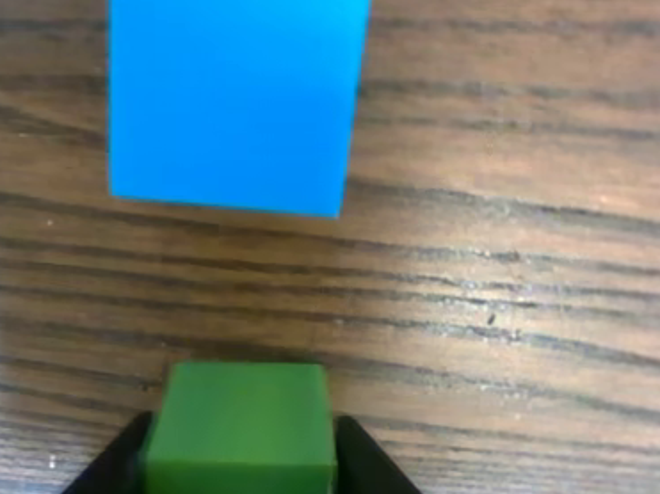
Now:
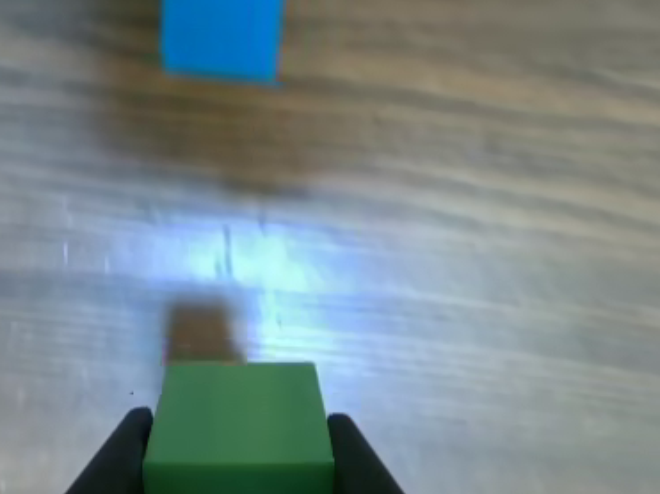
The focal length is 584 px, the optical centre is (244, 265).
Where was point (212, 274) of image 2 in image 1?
hidden
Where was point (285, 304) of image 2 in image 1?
out of view
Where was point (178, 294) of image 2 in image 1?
out of view
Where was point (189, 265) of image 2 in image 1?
hidden
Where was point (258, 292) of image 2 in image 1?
out of view
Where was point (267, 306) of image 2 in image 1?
out of view
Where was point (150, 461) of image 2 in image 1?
on the gripper
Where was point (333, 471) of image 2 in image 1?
on the gripper
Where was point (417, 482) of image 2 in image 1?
out of view
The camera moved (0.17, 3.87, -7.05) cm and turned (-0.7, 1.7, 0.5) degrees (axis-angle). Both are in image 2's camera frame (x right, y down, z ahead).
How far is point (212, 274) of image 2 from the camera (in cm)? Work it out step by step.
Match in image 1: hidden, so can't triangulate
Estimated depth ≈ 18.1 cm
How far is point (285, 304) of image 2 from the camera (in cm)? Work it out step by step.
Match in image 1: out of view, so can't triangulate
Estimated depth ≈ 18.5 cm
